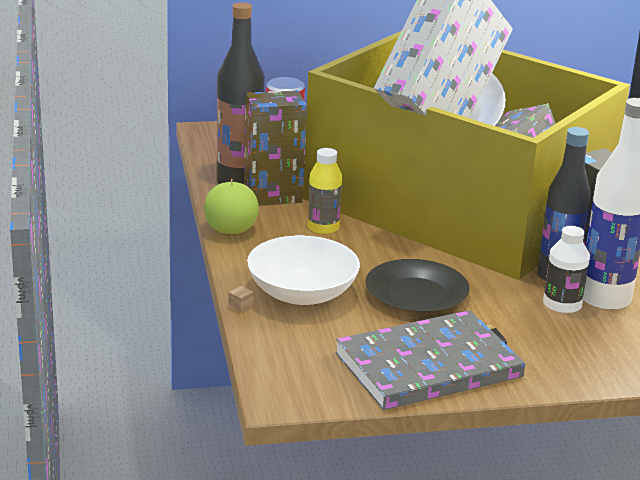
Between the plate at (417, 284) and the box at (275, 146), how far is it in m? Reply in plain English.

distance from the box at (275, 146) to the plate at (417, 284) is roughly 0.34 m

Between the bottle at (325, 193) and the spot at (620, 171), how far is it in m? Reply in plain English.

distance from the spot at (620, 171) to the bottle at (325, 193) is roughly 0.46 m

Between the spot at (381, 165) and the spot at (86, 253), how far is it in m? Reply in plain English.

distance from the spot at (86, 253) to the spot at (381, 165) is roughly 1.37 m

Between the spot at (262, 10) and the spot at (380, 366), how far is it in m? Reply in plain English.

distance from the spot at (380, 366) to the spot at (262, 10) is roughly 0.91 m

Between the spot at (404, 440) and the spot at (596, 39), how far is it in m? Reply in plain English.

distance from the spot at (596, 39) to the spot at (404, 440) is roughly 0.86 m

What is the depth value of the spot at (262, 10) in m? Reply in plain English.

In camera coordinates, the spot at (262, 10) has a depth of 2.40 m.

Report the depth value at the bottle at (325, 193). Use m. Reply in plain English.

The bottle at (325, 193) is at a depth of 2.04 m.

What is the distance between the camera and the plate at (417, 284) in m? Reply in plain English.

From where the picture was taken, the plate at (417, 284) is about 1.94 m away.

